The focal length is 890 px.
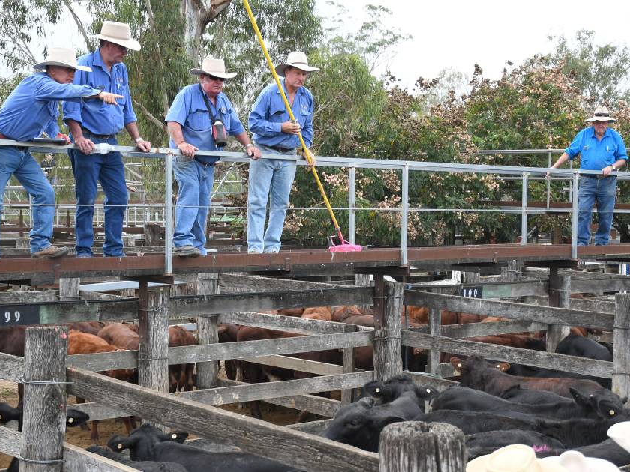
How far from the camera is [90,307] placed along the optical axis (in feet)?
25.1

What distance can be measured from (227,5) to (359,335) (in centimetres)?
1662

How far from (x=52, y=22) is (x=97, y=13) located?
4.14 feet

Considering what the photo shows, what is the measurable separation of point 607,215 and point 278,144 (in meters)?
5.28

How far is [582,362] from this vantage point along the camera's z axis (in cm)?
866

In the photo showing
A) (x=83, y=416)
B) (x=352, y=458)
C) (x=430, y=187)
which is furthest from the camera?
(x=430, y=187)

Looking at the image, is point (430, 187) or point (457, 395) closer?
point (457, 395)

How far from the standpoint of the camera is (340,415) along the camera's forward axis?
7.29m

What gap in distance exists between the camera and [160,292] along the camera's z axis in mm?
7916

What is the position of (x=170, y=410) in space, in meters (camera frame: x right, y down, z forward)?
(-0.67, 0.81, 4.10)

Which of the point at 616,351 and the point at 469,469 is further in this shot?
the point at 616,351

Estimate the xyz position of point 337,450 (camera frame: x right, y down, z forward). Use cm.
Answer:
(8, 80, 333)

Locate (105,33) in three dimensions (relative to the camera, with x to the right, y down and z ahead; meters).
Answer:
(-1.86, -1.80, 7.89)

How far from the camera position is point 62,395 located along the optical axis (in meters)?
4.68

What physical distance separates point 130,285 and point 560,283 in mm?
5771

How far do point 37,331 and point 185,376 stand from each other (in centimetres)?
675

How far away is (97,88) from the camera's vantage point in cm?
799

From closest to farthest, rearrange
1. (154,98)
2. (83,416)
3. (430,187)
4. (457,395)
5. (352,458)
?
(352,458)
(83,416)
(457,395)
(430,187)
(154,98)

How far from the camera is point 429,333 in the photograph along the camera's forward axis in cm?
1083

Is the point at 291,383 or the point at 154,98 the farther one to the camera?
the point at 154,98

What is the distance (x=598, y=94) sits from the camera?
55193 millimetres

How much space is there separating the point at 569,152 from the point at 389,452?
389 inches

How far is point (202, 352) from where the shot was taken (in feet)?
27.5
